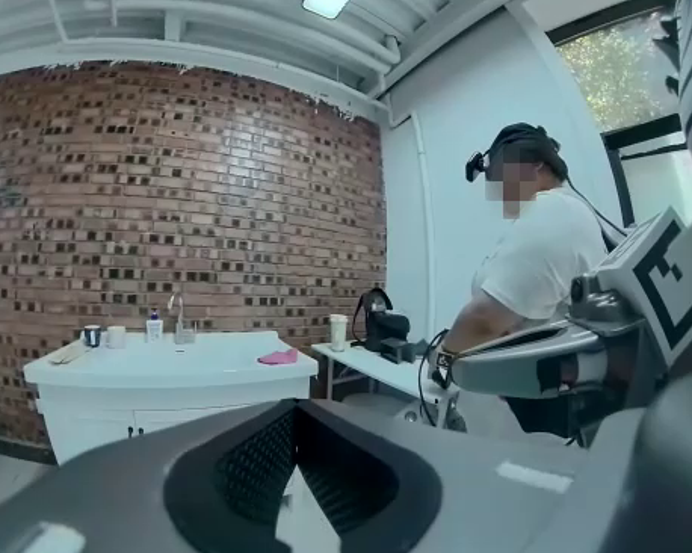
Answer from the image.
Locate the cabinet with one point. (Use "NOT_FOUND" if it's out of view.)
174,369

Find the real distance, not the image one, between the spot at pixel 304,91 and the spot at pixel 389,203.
About 3.5 feet

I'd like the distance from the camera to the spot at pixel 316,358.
About 4.5 feet

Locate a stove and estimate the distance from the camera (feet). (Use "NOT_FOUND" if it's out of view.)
NOT_FOUND

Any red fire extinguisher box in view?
No

